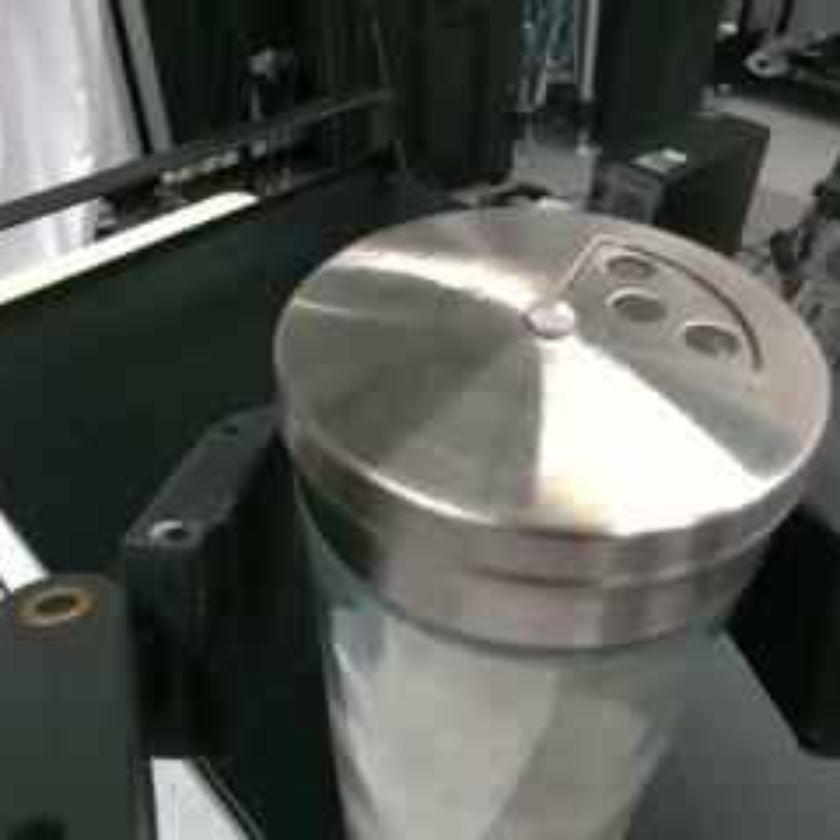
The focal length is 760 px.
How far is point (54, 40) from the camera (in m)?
1.507
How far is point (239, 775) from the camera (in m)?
0.138
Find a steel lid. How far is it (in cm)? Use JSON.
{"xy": [551, 379], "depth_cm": 5.5}
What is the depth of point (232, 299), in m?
0.256
